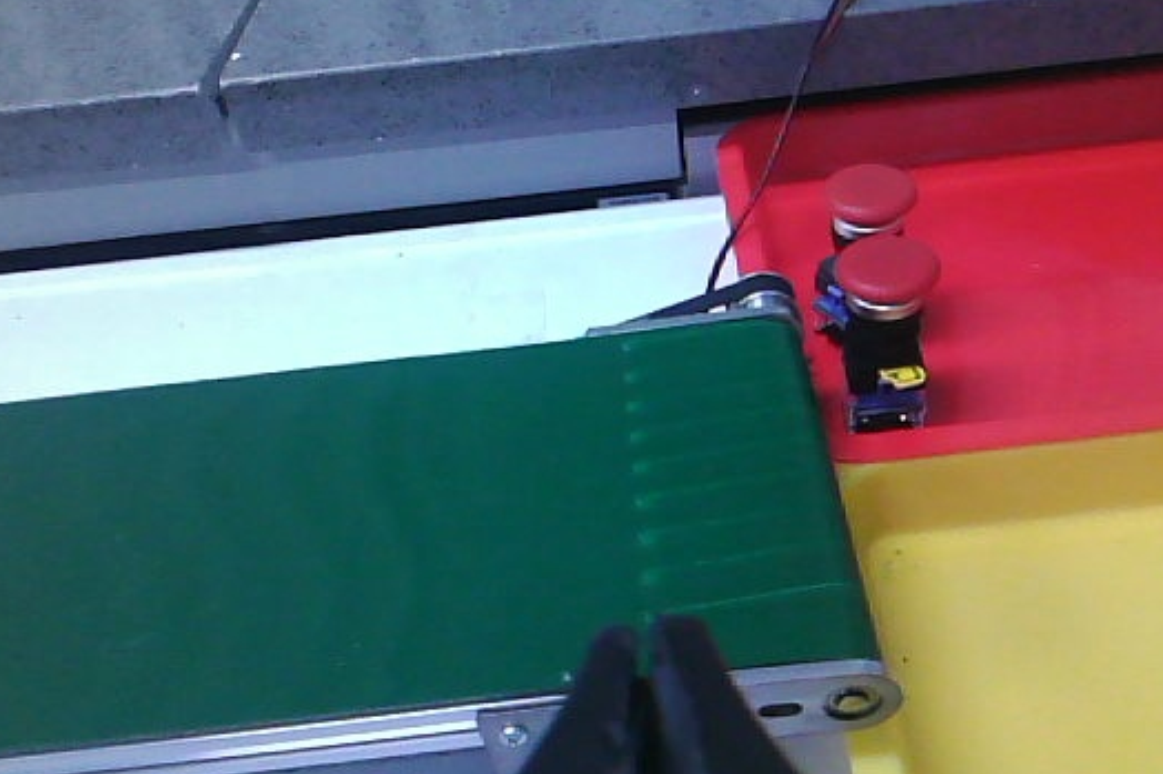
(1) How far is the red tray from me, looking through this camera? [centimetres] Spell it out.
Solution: fifty-three centimetres
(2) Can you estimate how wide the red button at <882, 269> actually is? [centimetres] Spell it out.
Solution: four centimetres
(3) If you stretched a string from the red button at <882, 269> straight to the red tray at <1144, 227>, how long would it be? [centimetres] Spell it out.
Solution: twenty centimetres
